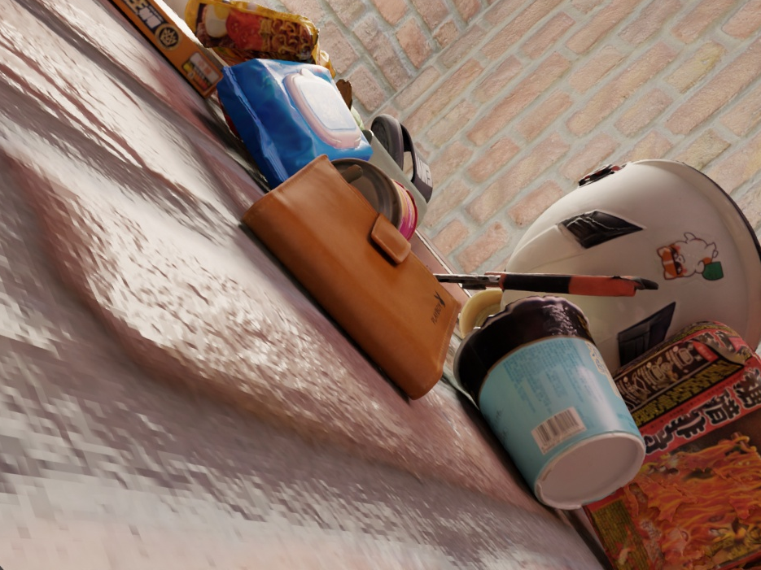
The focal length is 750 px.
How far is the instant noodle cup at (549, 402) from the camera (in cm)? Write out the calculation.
Endpoints: (499, 311), (610, 494)
Physical span ≈ 15.1 cm
Span in the image = sqrt((610 - 499)^2 + (494 - 311)^2) = 214 px
Depth = focal length * physical span / span in the image = 750 * 15.1 / 214 = 52.9 cm
